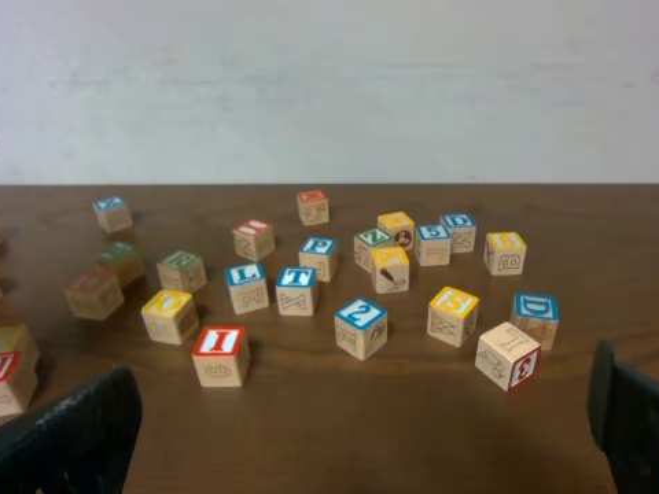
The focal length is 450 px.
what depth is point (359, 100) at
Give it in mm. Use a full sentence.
The camera is separated from point (359, 100) by 570 mm.
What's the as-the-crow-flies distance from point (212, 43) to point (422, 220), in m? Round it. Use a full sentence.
Point (212, 43) and point (422, 220) sit about 0.34 m from each other.
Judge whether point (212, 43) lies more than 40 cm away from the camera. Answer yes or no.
yes
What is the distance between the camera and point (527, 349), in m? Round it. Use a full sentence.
The distance from the camera to point (527, 349) is 0.29 m.
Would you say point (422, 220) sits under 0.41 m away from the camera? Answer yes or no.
no
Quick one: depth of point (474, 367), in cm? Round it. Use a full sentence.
The distance from the camera to point (474, 367) is 32 cm.
